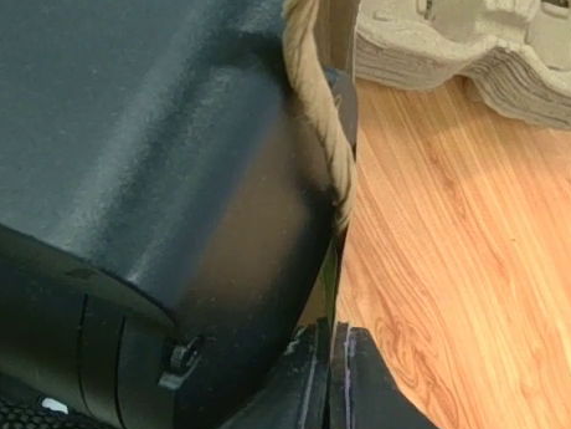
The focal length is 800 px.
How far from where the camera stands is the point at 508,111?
18.63 inches

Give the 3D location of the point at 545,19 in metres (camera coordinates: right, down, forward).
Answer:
(0.160, -0.119, 0.487)

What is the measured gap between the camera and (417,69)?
0.430m

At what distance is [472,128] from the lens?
0.518 m

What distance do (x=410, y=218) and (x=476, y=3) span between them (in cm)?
13.2

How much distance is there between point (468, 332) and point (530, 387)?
56 millimetres

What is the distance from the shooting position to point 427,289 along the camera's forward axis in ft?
1.594

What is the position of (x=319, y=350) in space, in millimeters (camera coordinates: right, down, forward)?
(6, 22, 129)

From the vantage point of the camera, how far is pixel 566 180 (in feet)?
1.762

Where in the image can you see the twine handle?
(301, 37)

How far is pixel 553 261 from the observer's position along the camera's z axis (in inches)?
20.52

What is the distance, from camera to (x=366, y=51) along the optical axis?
0.415 meters

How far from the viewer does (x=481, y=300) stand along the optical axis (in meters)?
0.498
